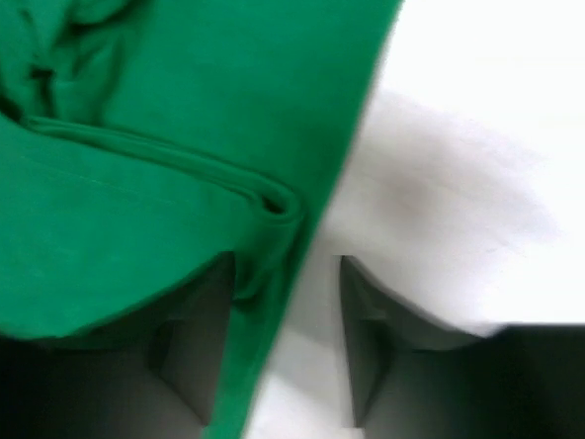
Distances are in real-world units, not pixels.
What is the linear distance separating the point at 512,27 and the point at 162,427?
5.91 inches

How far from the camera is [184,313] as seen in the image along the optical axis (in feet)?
0.289

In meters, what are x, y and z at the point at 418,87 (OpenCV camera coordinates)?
(0.045, -0.047, 0.137)

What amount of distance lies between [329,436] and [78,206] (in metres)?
0.173

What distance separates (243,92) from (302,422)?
17.0 cm

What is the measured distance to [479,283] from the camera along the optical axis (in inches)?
6.11

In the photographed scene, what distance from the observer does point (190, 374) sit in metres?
0.092

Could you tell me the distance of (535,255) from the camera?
14.6cm

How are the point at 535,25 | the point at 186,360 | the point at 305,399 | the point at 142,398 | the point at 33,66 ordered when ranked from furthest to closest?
the point at 305,399 → the point at 33,66 → the point at 535,25 → the point at 186,360 → the point at 142,398

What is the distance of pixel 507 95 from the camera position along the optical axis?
0.130 m

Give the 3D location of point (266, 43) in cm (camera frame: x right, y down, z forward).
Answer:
(-1.0, -6.4, 14.2)

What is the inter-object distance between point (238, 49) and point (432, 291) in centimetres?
12.4

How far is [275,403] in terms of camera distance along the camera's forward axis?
0.207 m

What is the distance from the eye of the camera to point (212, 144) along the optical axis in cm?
15.9

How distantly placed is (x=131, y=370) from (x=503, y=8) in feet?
0.476

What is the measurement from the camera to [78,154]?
6.75 inches

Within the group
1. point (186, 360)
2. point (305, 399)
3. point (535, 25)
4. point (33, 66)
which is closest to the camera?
point (186, 360)

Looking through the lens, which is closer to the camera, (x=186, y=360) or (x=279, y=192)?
(x=186, y=360)

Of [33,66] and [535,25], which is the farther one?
[33,66]

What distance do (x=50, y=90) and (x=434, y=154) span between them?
0.161 meters

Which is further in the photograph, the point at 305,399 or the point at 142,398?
the point at 305,399

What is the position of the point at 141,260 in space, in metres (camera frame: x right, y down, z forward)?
(-0.070, 0.019, 0.182)

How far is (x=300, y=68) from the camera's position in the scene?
0.142 meters
